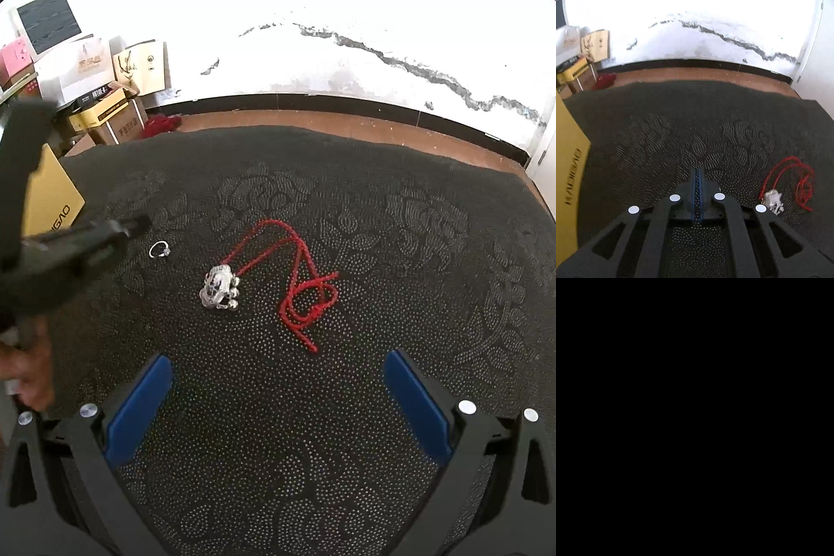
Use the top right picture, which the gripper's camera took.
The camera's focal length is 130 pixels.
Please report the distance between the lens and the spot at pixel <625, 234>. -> Looking through the camera, the spot at pixel <625, 234> is about 4.4 cm away.
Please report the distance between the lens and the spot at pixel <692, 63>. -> Looking through the camera, the spot at pixel <692, 63> is about 123.0 cm away.
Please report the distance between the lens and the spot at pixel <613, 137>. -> Looking through the camera, the spot at pixel <613, 137> is about 17.1 cm away.
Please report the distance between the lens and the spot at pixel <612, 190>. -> Looking through the camera, the spot at pixel <612, 190> is about 12.7 cm away.
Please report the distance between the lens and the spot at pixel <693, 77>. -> Looking through the camera, the spot at pixel <693, 77> is about 114.7 cm away.
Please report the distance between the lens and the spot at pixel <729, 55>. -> Looking through the camera, the spot at pixel <729, 55> is about 116.4 cm away.
